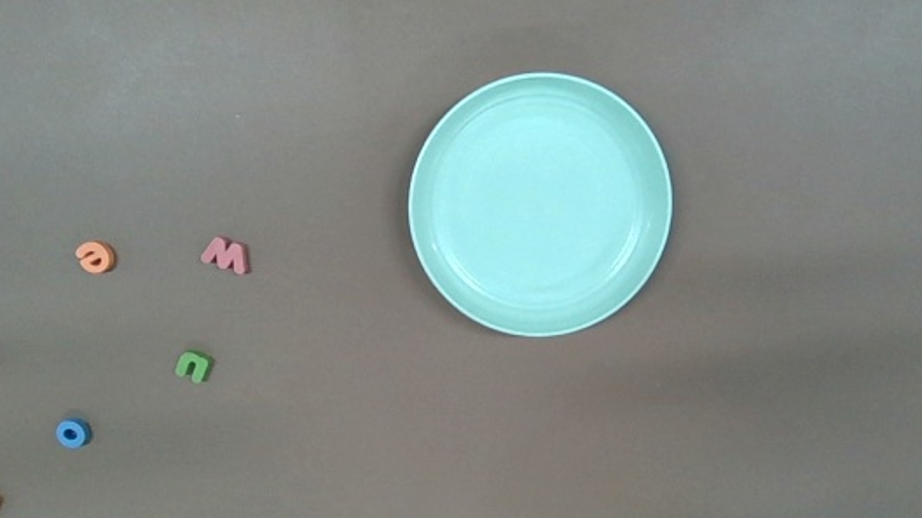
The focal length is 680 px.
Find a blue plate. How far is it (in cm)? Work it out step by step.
Position in the image: (540, 184)
Endpoints: (447, 298), (633, 112)
Span in pixels = √((633 − 447)² + (298 − 112)²) = 263 px
Actual span ≈ 19.8 cm
Depth = focal length × actual span / span in pixels = 680 × 19.8 / 263 = 51.2 cm
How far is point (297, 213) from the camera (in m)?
0.54
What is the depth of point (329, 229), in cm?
54.2
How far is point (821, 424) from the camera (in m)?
0.58
